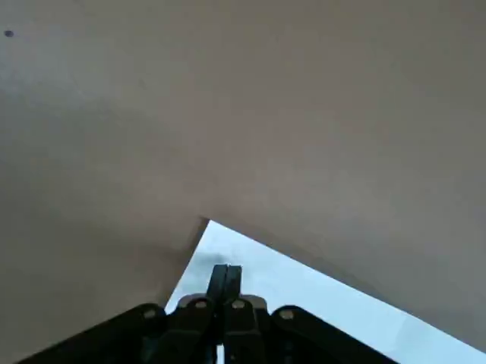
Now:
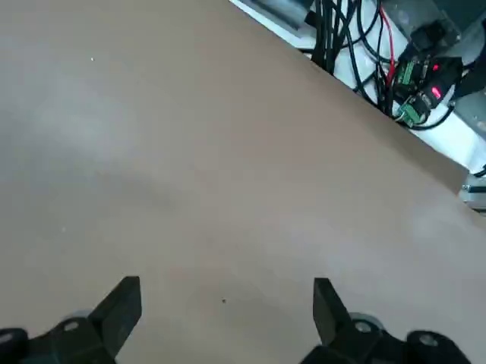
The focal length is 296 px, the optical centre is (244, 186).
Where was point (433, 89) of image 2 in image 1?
out of view
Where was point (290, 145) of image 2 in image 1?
out of view
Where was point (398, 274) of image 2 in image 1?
out of view
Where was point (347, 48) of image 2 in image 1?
out of view
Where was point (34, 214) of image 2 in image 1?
out of view
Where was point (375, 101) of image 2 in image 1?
out of view
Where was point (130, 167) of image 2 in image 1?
out of view
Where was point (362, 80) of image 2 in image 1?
out of view
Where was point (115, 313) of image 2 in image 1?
on the gripper
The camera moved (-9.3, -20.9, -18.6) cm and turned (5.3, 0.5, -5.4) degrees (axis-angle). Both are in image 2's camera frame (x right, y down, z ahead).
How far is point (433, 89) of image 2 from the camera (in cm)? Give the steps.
Match in image 1: out of view, so can't triangulate
Depth ≈ 36.8 cm
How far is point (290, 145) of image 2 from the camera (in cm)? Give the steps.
Match in image 1: out of view, so can't triangulate
Depth ≈ 35.1 cm
